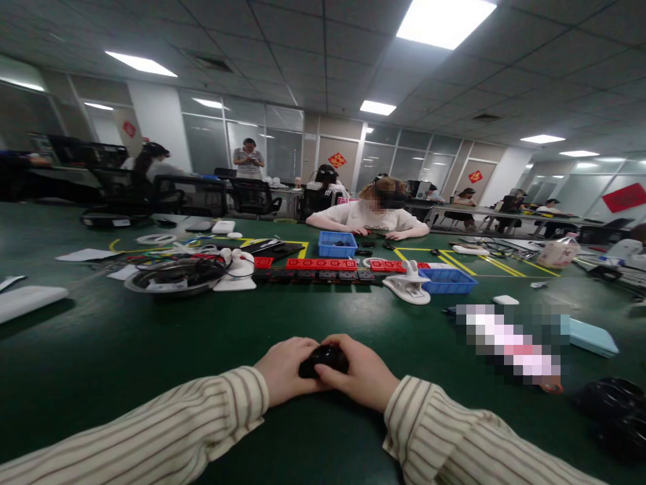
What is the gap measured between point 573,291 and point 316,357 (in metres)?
0.888

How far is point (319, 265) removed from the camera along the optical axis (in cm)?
59.2

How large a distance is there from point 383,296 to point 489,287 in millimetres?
349

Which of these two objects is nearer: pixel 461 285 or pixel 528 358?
pixel 528 358

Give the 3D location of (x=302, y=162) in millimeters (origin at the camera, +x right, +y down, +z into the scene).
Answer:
(-452, -2621, 5384)

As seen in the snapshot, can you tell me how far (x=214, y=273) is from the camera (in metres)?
0.483

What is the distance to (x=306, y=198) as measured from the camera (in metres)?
2.623

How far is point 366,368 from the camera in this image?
0.252m

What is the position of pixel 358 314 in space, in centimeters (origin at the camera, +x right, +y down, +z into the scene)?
(7.7, 20.5, 43.8)

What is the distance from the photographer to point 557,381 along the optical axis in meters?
0.266

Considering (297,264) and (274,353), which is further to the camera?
(297,264)

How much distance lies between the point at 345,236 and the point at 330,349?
629 mm

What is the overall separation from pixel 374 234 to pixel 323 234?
0.989ft

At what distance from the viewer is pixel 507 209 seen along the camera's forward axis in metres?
3.397

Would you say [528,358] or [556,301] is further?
[556,301]

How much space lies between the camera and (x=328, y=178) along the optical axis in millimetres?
2361

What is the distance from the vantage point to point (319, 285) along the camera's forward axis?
544mm

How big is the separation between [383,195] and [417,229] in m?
0.312

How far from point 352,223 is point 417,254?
475 mm

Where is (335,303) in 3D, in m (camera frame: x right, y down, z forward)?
(0.031, 0.186, 0.483)

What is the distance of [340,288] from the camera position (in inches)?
21.12
